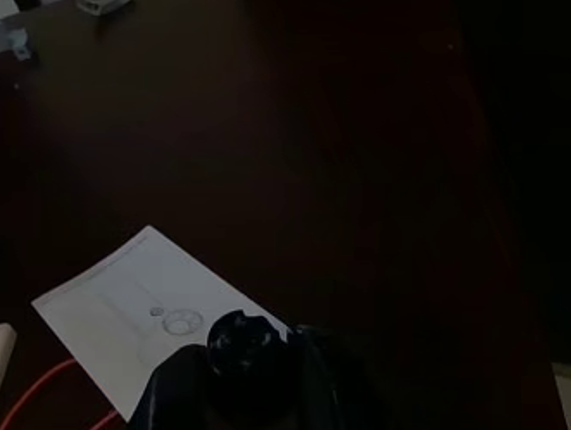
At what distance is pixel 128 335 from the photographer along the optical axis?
22.2 centimetres

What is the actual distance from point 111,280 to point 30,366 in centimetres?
4.2

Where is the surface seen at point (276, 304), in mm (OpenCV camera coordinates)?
(-3, 28, 217)

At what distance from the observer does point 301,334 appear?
0.105 metres

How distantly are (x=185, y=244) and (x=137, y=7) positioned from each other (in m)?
0.342

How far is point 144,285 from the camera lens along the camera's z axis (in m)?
0.241

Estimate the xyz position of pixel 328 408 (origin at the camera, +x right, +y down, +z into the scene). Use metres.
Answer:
(0.005, 0.023, 0.085)

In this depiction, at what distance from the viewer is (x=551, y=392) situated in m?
0.171

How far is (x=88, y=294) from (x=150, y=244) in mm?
31

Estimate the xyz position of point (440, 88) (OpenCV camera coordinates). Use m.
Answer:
(0.062, -0.051, 0.301)

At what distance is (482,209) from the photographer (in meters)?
0.231

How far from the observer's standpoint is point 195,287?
0.768ft

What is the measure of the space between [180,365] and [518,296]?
126 millimetres

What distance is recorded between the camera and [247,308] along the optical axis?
220 millimetres

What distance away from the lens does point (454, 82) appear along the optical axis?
302 millimetres

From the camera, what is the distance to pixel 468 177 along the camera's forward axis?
24.7cm
